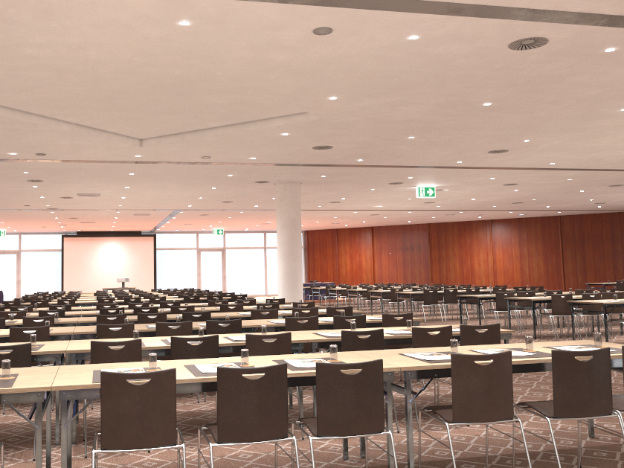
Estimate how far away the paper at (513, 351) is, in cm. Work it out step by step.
Endpoints: (476, 350), (532, 355)
True size: about 43.7 cm
Size in the image = sqrt((532 - 476)^2 + (355 - 350)^2) = 56 px
Focal length: about 660 px
Depth = focal length * true size / size in the image = 660 * 43.7 / 56 = 515.0 cm
